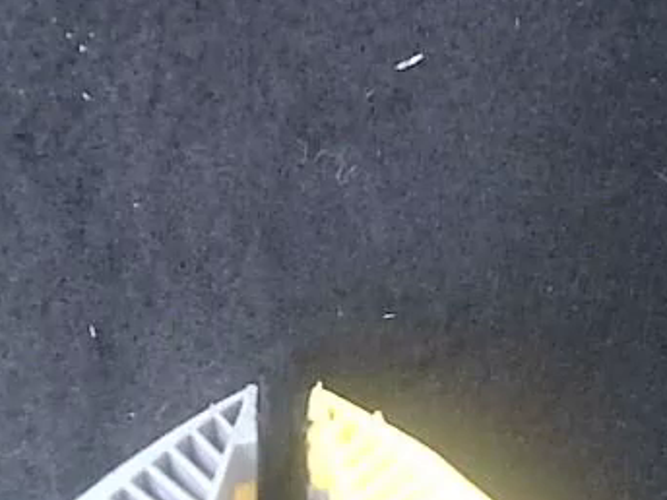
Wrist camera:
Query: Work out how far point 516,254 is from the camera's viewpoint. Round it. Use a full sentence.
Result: Seen from the camera, point 516,254 lies at a depth of 0.13 m.
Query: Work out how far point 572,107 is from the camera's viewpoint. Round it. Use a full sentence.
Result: Seen from the camera, point 572,107 lies at a depth of 0.13 m.
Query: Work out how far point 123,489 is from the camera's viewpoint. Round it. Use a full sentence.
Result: Seen from the camera, point 123,489 lies at a depth of 0.10 m.
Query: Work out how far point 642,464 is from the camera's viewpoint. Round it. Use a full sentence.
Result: Seen from the camera, point 642,464 lies at a depth of 0.13 m.
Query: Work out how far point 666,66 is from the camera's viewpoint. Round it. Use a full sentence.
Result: Seen from the camera, point 666,66 lies at a depth of 0.13 m.
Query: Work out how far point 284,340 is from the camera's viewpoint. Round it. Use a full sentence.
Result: Seen from the camera, point 284,340 lies at a depth of 0.13 m.
